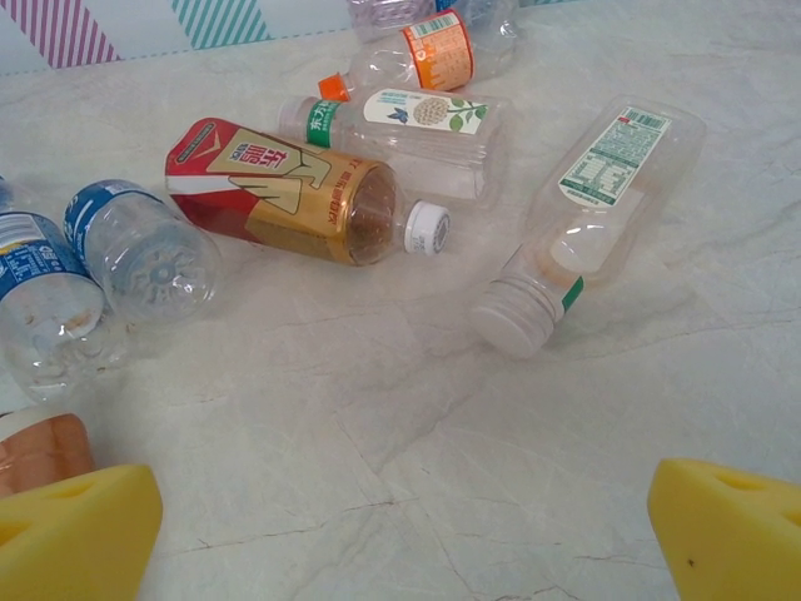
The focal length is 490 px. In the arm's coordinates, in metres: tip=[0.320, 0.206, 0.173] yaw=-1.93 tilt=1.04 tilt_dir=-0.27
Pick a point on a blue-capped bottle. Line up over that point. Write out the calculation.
Blue-capped bottle: pixel (154, 263)
Spot straight below the gripper: (455, 564)
Gap right in the picture ≈ -0.154 m
Gap up in the picture ≈ 0.146 m
Picture right, in the arm's axes = (cos(yaw), sin(yaw)) = (cos(-1.93), sin(-1.93)) = (-0.352, -0.936)
Picture up, in the arm's axes = (-sin(yaw), cos(yaw)) = (0.936, -0.352)
Move = gap right * picture right + gap up * picture up = -0.154 * (-0.352, -0.936) + 0.146 * (0.936, -0.352) = (0.191, 0.093) m
New position = tip + move = (0.320, 0.206) + (0.191, 0.093) = (0.511, 0.299) m
Distance to move = sqrt(0.191^2 + 0.093^2) = 0.212 m
Lined up to begin with (within 0.02 m)? 0.212 >= 0.02, so no
